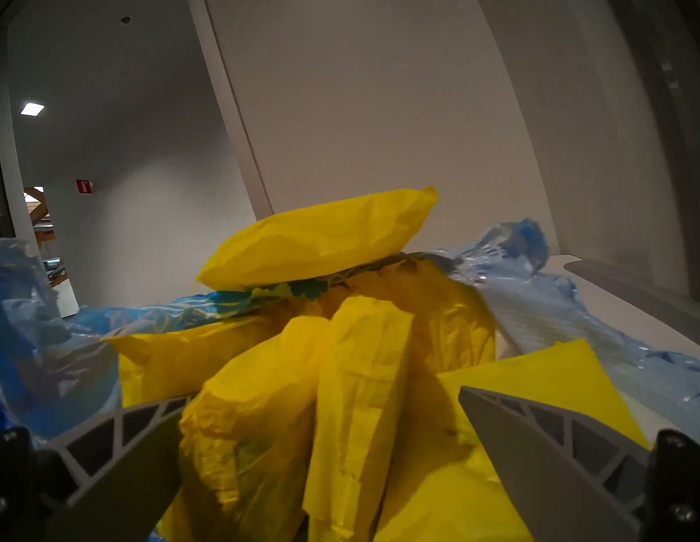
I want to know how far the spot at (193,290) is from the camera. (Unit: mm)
2630mm
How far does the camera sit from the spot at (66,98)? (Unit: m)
2.066m
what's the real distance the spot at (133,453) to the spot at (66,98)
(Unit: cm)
304.4cm
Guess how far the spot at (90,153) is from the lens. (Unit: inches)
105.4in
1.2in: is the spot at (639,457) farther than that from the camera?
Yes
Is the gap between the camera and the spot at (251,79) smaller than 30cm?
No
